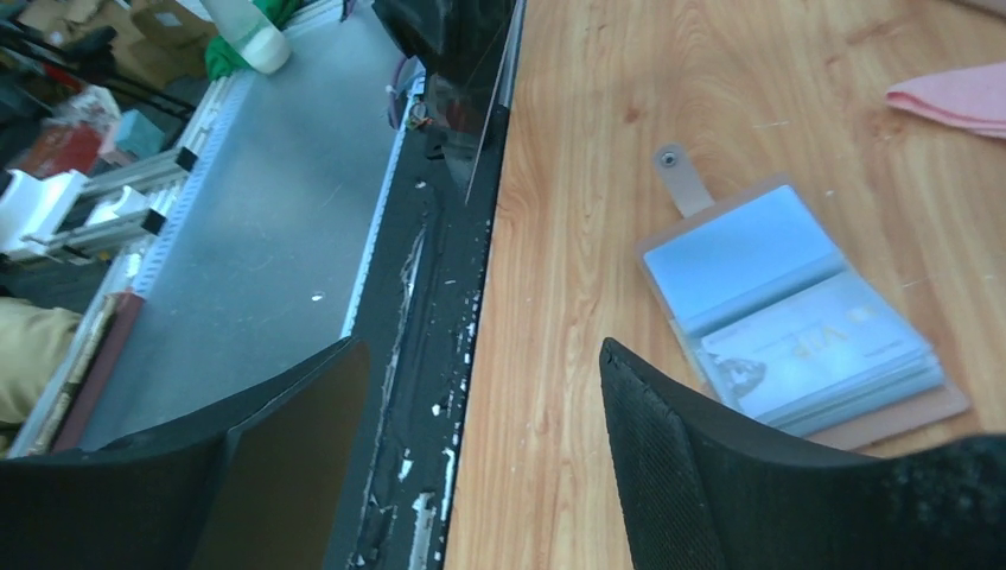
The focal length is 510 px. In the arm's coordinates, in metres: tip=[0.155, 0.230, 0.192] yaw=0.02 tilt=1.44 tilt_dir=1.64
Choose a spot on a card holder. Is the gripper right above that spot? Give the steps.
Card holder: pixel (738, 264)
Going straight down, the gripper lands at: (613, 472)
Offset right in the picture ≈ 0.092 m
Offset up in the picture ≈ 0.106 m
Picture right, in the arm's axes = (cos(yaw), sin(yaw)) = (cos(0.02), sin(0.02)) = (1.000, 0.020)
Picture up, in the arm's axes = (-sin(yaw), cos(yaw)) = (-0.020, 1.000)
Move = offset right × picture right + offset up × picture up = 0.092 × (1.000, 0.020) + 0.106 × (-0.020, 1.000) = (0.090, 0.108) m
Target = tip + move = (0.155, 0.230) + (0.090, 0.108) = (0.245, 0.338) m
Length of the move = √(0.090² + 0.108²) = 0.141 m
Lined up (within 0.02 m)? 0.141 ≥ 0.02, so no
